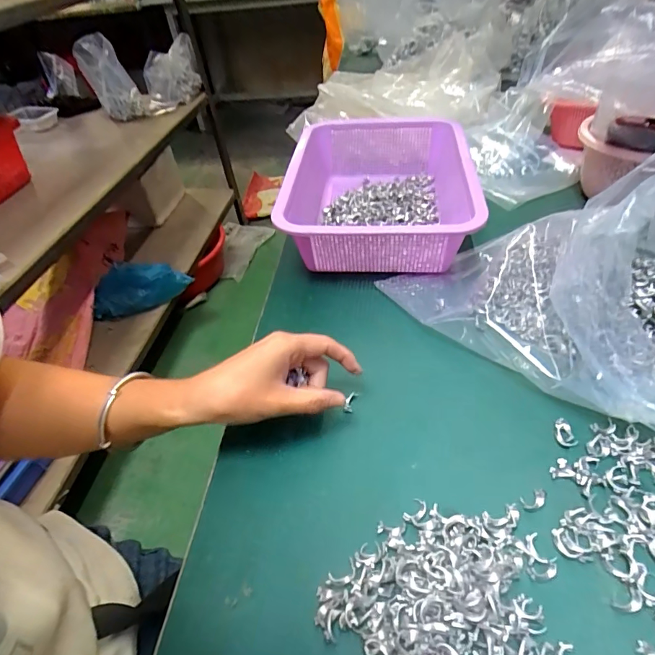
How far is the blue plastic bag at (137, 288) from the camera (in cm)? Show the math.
Edge pixels: (94, 295), (193, 278)
Real size: about 29.4 cm
Size in the image = sqrt((193 - 94)^2 + (295 - 278)^2) = 100 px
Focal length: about 420 px
Depth = focal length * real size / size in the image = 420 * 29.4 / 100 = 123.5 cm
